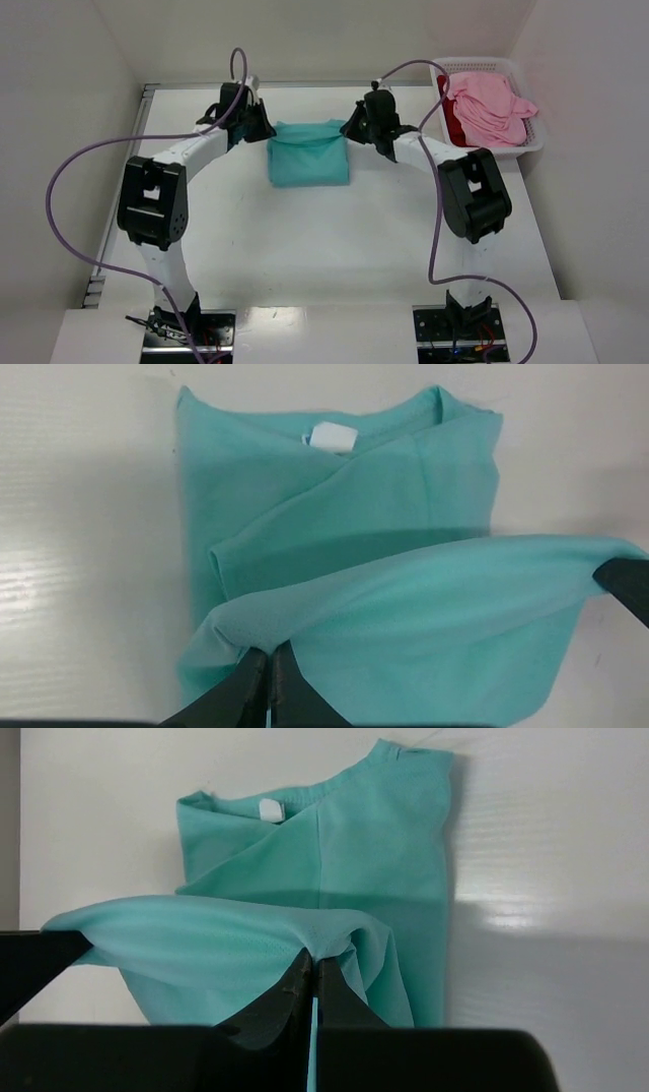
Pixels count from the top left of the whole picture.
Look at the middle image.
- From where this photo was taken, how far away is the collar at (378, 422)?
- Somewhere near 264 mm.
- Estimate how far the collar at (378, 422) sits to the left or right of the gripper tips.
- For the collar at (378, 422): 58 mm to the right.
